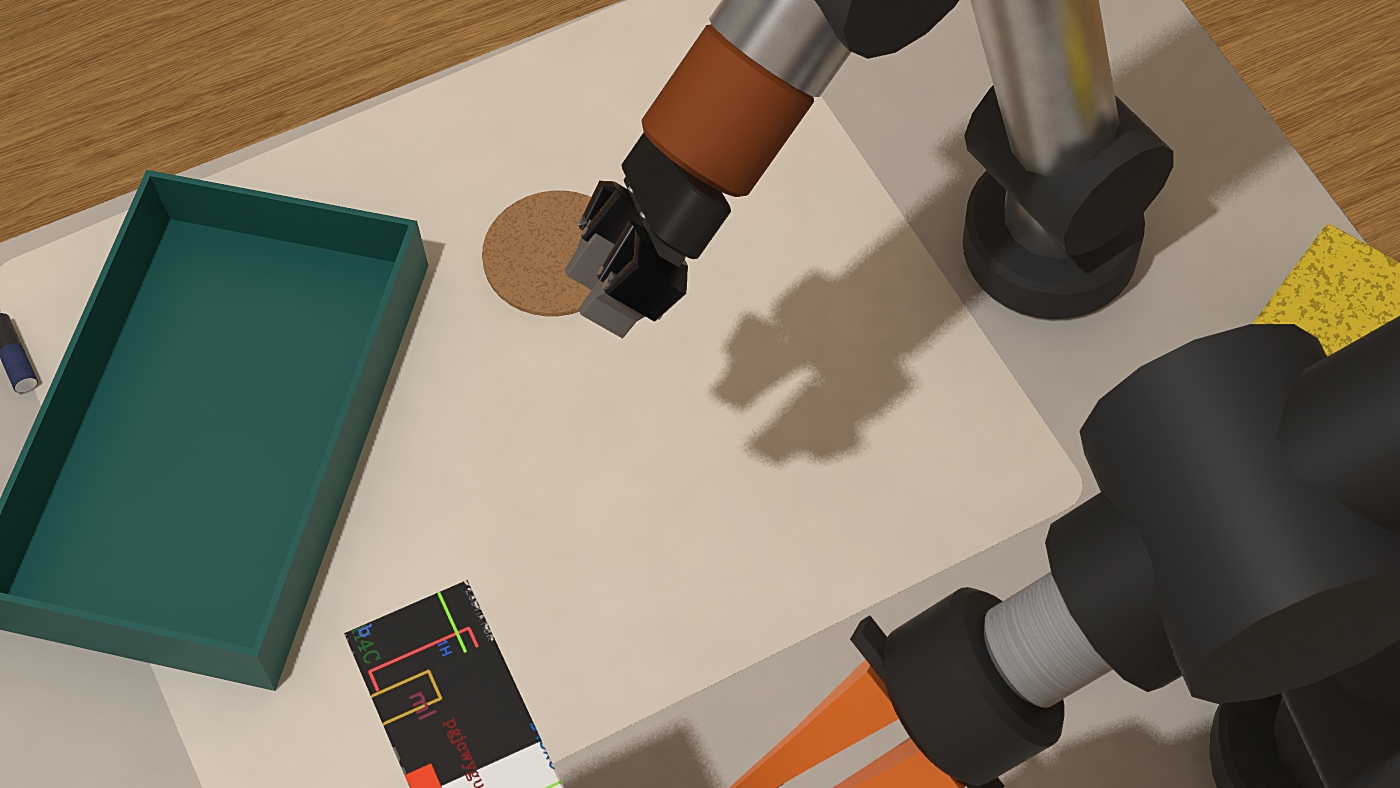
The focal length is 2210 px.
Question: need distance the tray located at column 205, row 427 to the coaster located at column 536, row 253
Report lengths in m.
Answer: About 0.22 meters

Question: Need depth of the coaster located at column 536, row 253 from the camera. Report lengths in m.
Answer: About 1.31 meters

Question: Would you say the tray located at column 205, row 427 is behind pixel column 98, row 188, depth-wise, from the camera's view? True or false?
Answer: False

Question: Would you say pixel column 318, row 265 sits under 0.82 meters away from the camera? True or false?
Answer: False

